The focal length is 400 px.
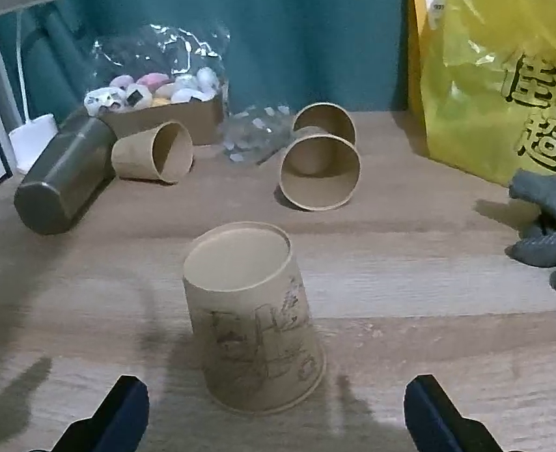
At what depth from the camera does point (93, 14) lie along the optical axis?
0.552m

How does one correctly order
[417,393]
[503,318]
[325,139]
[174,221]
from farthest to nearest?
[174,221] → [325,139] → [503,318] → [417,393]

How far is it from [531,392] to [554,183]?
0.170 meters

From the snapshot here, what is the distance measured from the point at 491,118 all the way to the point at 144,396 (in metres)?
0.407

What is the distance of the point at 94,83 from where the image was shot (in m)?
0.559

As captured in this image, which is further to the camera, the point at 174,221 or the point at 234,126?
the point at 234,126

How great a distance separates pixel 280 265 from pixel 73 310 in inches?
7.94

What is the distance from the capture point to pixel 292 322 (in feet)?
0.582

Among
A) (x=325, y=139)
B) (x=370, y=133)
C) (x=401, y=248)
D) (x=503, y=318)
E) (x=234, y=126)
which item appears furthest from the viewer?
(x=370, y=133)

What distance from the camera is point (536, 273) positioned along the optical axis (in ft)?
0.838

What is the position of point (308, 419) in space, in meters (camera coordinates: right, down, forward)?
(0.016, 0.099, 0.189)

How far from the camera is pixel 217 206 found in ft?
1.291

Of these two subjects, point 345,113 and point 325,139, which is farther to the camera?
point 345,113

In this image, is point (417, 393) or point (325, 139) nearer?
point (417, 393)

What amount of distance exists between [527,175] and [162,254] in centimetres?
30.8

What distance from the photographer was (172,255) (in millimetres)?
331

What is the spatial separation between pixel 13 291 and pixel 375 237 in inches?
13.08

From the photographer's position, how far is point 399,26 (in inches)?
20.11

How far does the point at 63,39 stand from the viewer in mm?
549

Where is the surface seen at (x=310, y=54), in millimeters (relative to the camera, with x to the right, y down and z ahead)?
(51, -270, 588)

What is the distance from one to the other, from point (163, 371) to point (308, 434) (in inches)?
3.85

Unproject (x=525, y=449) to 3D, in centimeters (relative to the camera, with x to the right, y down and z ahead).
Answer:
(12.6, 10.8, 15.0)

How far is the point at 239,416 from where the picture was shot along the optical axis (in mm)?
194
